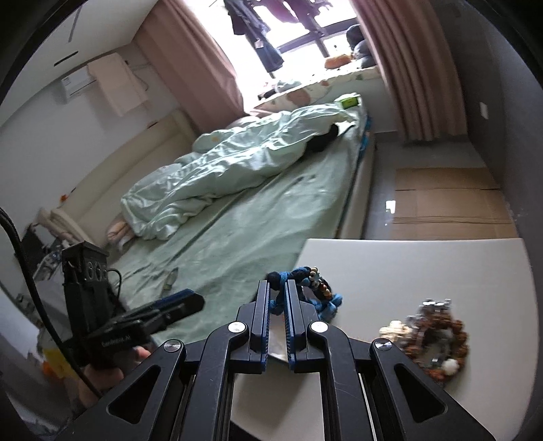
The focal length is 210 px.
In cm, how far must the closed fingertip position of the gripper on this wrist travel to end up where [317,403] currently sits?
18.8

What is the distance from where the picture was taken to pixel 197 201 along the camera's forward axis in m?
0.866

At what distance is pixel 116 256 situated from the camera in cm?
110.7

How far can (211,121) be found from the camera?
6.281ft

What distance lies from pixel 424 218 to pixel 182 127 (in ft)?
8.180

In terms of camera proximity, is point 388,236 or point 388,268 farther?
point 388,236

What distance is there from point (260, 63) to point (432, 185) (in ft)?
8.094

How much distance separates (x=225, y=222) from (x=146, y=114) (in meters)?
2.175

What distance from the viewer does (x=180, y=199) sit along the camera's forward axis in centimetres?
90.8

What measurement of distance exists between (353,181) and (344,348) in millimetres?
815

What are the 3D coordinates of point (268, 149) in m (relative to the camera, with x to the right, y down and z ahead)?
(-0.021, -0.318, 0.745)

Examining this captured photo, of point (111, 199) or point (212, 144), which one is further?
point (111, 199)

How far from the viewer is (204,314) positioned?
39.1cm

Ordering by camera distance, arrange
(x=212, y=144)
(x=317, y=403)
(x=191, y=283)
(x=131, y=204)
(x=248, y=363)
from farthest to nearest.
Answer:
(x=212, y=144)
(x=131, y=204)
(x=191, y=283)
(x=317, y=403)
(x=248, y=363)

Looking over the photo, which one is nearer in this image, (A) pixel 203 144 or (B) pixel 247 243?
(B) pixel 247 243

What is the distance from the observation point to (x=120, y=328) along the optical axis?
120mm

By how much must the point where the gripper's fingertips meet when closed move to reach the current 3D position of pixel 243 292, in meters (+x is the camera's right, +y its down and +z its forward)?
(-0.062, 0.077, 0.262)

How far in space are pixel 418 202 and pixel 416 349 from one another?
0.953 metres

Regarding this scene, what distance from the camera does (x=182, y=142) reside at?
2.120 meters

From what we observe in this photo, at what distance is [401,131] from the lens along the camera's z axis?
46.63 inches

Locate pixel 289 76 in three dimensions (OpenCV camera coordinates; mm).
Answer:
(174, -1826, 1918)

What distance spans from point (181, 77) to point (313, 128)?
1.884 meters

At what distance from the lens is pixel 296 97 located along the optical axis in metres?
1.483

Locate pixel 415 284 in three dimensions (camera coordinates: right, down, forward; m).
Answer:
(0.199, 0.072, 0.242)

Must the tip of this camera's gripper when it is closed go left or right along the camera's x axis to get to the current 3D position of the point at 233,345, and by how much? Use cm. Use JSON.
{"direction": "left", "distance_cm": 1.7}

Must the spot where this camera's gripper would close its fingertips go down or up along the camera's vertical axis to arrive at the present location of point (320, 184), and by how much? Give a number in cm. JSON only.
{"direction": "up", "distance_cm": 17.6}

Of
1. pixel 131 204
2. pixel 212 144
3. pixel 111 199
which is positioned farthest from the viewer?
pixel 111 199
